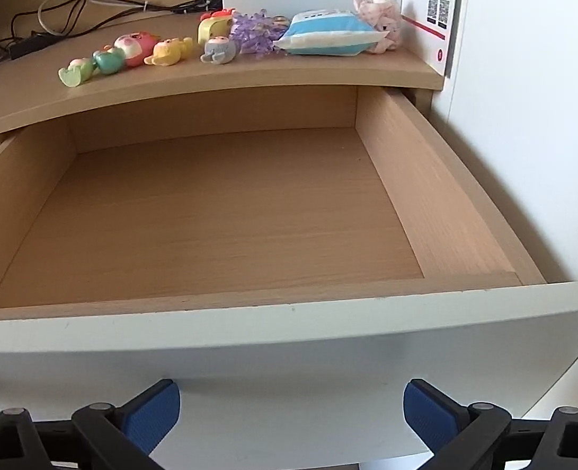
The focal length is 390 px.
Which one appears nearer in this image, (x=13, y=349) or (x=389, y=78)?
(x=13, y=349)

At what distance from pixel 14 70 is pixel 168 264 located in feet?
1.802

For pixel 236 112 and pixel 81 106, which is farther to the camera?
pixel 236 112

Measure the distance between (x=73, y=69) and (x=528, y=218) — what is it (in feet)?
1.410

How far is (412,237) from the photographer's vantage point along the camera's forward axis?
0.336m

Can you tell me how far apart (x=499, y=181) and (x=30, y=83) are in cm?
54.2

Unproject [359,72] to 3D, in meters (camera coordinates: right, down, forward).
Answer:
(0.064, -0.151, 0.338)

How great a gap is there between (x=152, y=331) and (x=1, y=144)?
36.5cm

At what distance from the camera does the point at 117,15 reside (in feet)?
2.362

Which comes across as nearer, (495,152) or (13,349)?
(13,349)

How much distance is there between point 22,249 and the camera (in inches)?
13.45

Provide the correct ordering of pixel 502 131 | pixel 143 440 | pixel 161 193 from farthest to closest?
pixel 161 193 > pixel 502 131 > pixel 143 440

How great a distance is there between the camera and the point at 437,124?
0.369 m

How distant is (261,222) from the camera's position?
0.361 m

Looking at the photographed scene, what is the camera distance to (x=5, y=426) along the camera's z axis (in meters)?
0.065

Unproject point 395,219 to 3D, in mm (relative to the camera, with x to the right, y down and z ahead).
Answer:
(100, -16, 364)

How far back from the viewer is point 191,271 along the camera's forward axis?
1.040 feet

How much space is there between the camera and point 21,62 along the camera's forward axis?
583 mm

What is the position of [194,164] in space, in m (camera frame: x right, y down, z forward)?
(-0.107, -0.083, 0.439)

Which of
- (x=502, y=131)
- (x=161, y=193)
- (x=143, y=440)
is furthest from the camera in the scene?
(x=161, y=193)

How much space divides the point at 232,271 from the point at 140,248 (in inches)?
3.64

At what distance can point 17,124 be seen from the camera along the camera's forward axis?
32.7 centimetres

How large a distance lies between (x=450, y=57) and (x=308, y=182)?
19.4cm
